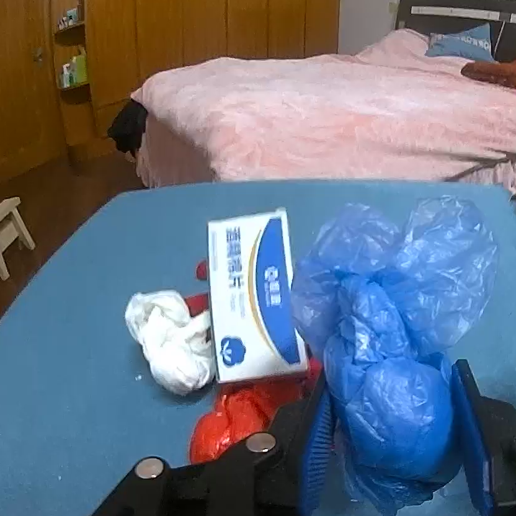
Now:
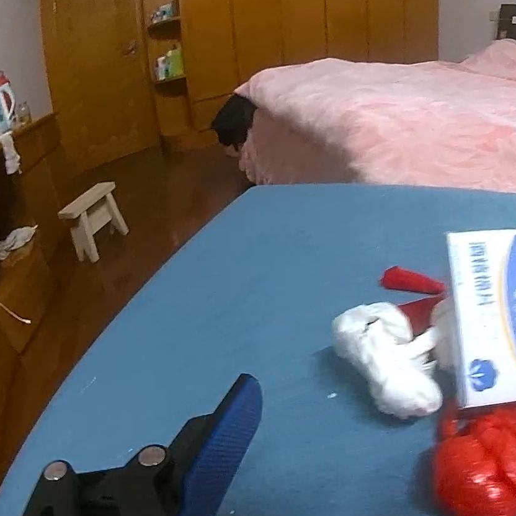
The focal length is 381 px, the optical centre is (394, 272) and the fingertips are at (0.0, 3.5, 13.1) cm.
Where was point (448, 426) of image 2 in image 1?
[221, 402]
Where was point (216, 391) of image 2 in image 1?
[62, 379]
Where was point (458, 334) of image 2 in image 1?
[212, 315]
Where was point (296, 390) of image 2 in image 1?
[115, 374]
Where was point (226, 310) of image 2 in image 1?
[76, 309]
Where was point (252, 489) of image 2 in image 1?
[75, 461]
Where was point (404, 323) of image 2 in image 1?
[180, 308]
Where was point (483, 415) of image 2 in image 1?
[239, 389]
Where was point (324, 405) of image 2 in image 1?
[133, 386]
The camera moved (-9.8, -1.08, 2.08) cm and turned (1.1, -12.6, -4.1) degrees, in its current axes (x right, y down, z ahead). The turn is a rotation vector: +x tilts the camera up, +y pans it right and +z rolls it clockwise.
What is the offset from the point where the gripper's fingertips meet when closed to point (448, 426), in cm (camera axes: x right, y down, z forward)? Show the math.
Same point in image 1: (221, 402)
Lens distortion: too large to triangulate
Depth by eye ≈ 20.9 cm
Right of the camera ≈ 3.2 cm
Down from the camera ≈ 9.0 cm
Offset = (right, down, depth) - fingertips = (3.2, 9.0, 20.9) - (0.0, 3.5, 13.1) = (3.2, 5.5, 7.8) cm
If I closed now, would that point be between the fingertips? no
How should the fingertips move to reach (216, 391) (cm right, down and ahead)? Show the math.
Same point in image 1: (62, 379)
Lens distortion: too large to triangulate
Depth by eye ≈ 23.8 cm
Right of the camera ≈ -12.5 cm
Down from the camera ≈ 8.4 cm
Offset = (right, down, depth) - fingertips = (-12.5, 8.4, 23.8) - (0.0, 3.5, 13.1) = (-12.5, 4.9, 10.7) cm
If I closed now, would that point be between the fingertips? no
